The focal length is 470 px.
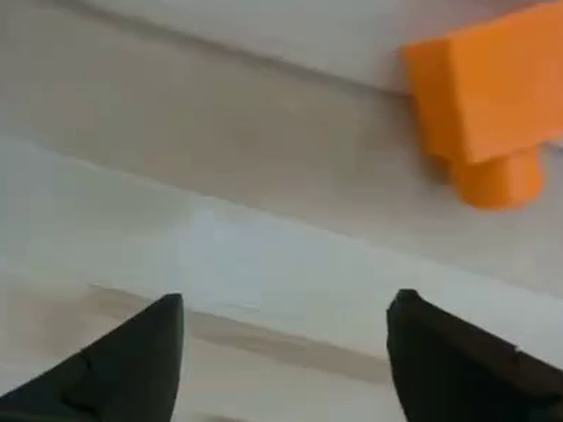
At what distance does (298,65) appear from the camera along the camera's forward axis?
158 millimetres

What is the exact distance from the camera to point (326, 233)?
0.17 meters

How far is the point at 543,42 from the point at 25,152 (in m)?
0.16

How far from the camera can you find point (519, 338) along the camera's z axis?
19.8 centimetres

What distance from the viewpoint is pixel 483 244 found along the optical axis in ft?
0.61

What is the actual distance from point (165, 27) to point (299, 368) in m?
0.14

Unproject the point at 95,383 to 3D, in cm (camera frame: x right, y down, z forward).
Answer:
(-2.6, 2.4, 6.2)

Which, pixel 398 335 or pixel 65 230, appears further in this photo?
pixel 65 230

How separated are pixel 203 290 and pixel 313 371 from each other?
57 mm

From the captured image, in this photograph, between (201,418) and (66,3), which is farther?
(201,418)

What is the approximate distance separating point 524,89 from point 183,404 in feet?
0.54

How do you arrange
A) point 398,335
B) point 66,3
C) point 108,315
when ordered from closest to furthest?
1. point 398,335
2. point 66,3
3. point 108,315

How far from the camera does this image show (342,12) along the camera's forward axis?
15.6 centimetres

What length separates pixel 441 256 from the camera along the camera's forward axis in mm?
183

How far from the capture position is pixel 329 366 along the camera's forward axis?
0.19m

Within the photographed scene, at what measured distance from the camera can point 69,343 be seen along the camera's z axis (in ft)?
0.56

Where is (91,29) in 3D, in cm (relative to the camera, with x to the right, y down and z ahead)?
(-6.1, -5.8, 14.6)

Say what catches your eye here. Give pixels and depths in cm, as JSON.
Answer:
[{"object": "orange block", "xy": [539, 66], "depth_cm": 13.8}]
